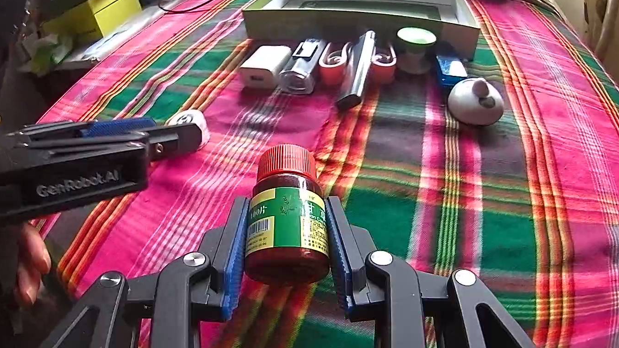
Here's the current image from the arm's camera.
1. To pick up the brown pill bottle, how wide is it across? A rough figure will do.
3 cm, roughly.
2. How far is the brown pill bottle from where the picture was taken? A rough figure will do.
It's about 9 cm away.
